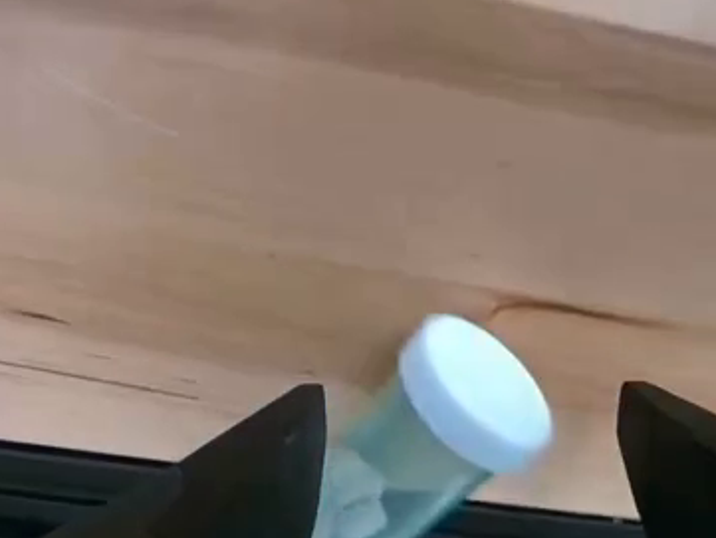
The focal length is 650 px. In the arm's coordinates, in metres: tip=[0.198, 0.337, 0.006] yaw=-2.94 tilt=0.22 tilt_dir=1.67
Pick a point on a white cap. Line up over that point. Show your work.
White cap: pixel (471, 388)
Spot straight below the gripper: (483, 407)
Error right in the picture ~ -0.002 m
Error up in the picture ~ 0.005 m
Picture right, in the arm's axes = (cos(yaw), sin(yaw)) = (cos(-2.94), sin(-2.94)) = (-0.980, -0.200)
Picture up, in the arm's axes = (-sin(yaw), cos(yaw)) = (0.200, -0.980)
Move = error right * picture right + error up * picture up = -0.002 * (-0.980, -0.200) + 0.005 * (0.200, -0.980) = (0.003, -0.004) m
Target = tip + move = (0.198, 0.337) + (0.003, -0.004) = (0.201, 0.333) m
Length of the move = sqrt(0.003**2 + (-0.004)**2) = 0.005 m
Already lined up (within 0.02 m)? 0.005 < 0.02, so yes
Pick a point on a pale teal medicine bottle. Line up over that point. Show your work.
Pale teal medicine bottle: pixel (453, 429)
Spot straight below the gripper: (483, 407)
Error right in the picture ~ -0.005 m
Error up in the picture ~ 0.000 m
Picture right, in the arm's axes = (cos(yaw), sin(yaw)) = (cos(-2.94), sin(-2.94)) = (-0.980, -0.200)
Picture up, in the arm's axes = (-sin(yaw), cos(yaw)) = (0.200, -0.980)
Move = error right * picture right + error up * picture up = -0.005 * (-0.980, -0.200) + 0.000 * (0.200, -0.980) = (0.005, 0.001) m
Target = tip + move = (0.198, 0.337) + (0.005, 0.001) = (0.203, 0.338) m
Length of the move = sqrt(0.005**2 + 0.001**2) = 0.005 m
Already lined up (within 0.02 m)? 0.005 < 0.02, so yes
